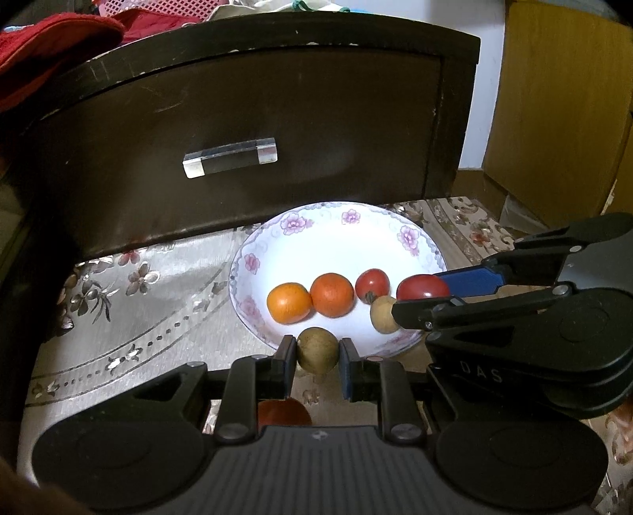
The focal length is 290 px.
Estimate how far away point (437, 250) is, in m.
0.246
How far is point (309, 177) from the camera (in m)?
0.304
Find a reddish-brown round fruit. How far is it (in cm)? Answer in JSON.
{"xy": [330, 292], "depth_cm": 22.4}
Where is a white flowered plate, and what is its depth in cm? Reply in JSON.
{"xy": [346, 238], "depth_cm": 29.7}
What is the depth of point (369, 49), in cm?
21.4
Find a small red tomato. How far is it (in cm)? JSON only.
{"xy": [372, 283], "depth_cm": 23.1}
